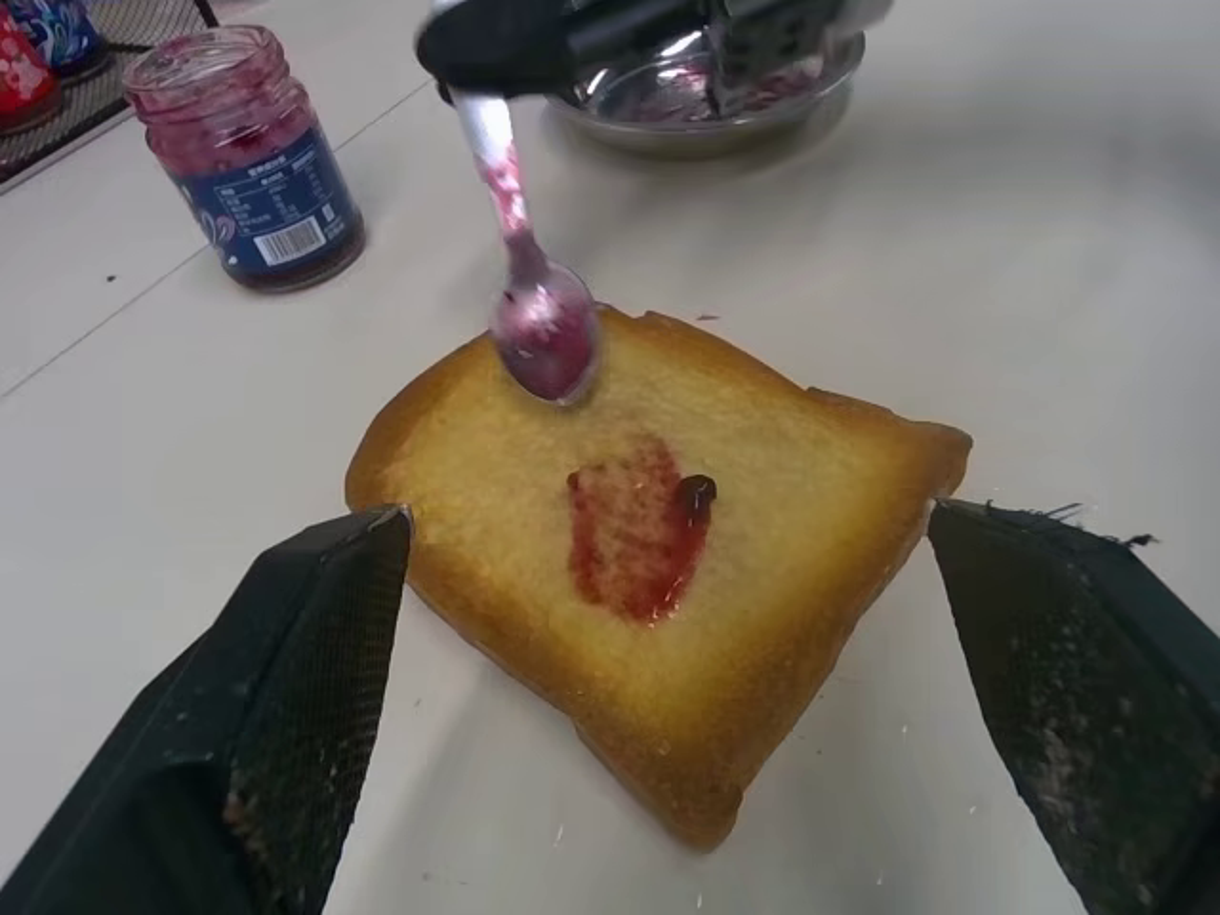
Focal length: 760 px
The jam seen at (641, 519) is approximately 33 millimetres in width.
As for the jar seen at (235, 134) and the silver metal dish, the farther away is the silver metal dish.
